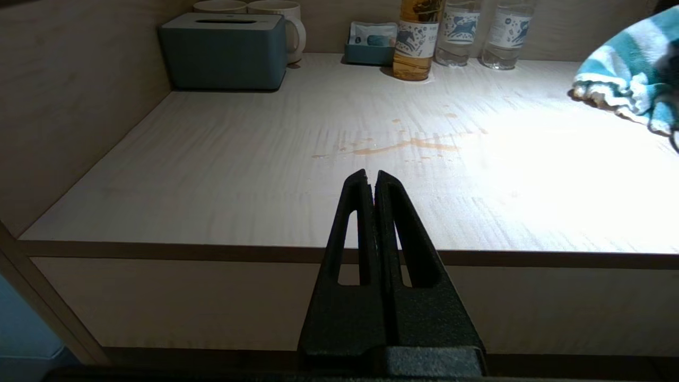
<question>How much distance separates the camera from the spot at (244,265) in cm? Answer in JSON.</question>
<answer>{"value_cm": 27.9}</answer>
<question>How much distance separates the camera from the orange spill at pixel (410,142) in cm? Answer in JSON.</question>
<answer>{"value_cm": 38.8}</answer>
<question>How much distance separates the camera from the spot at (407,329) in cm? Answer in JSON.</question>
<answer>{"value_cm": 7.3}</answer>
<question>How much distance separates the camera from the spot at (312,116) in cm? Answer in JSON.</question>
<answer>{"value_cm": 42.8}</answer>
<question>How much distance separates the camera from the spot at (168,187) in cm? Answer in JSON.</question>
<answer>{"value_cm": 32.0}</answer>
<question>How much distance separates the camera from the spot at (220,337) in cm? Answer in JSON.</question>
<answer>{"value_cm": 34.8}</answer>
<question>Which one is closer to the lens, the spot at (58,278) or the spot at (329,96), in this image? Answer in JSON.</question>
<answer>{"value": "spot at (58,278)"}</answer>
